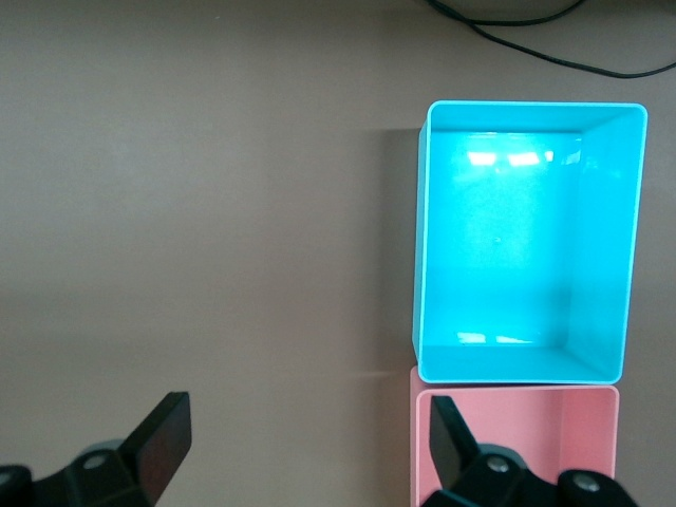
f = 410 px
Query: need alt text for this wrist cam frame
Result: Wrist camera view of a blue bin next to a pink bin, with black gripper fingers at the bottom edge.
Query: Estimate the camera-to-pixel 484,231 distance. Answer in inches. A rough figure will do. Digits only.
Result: 22
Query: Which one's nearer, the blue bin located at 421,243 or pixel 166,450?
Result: pixel 166,450
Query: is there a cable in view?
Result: Yes, a black cable runs along the top right.
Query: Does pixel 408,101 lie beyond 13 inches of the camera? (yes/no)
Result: Yes.
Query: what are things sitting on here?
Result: A plain greyish-beige surface
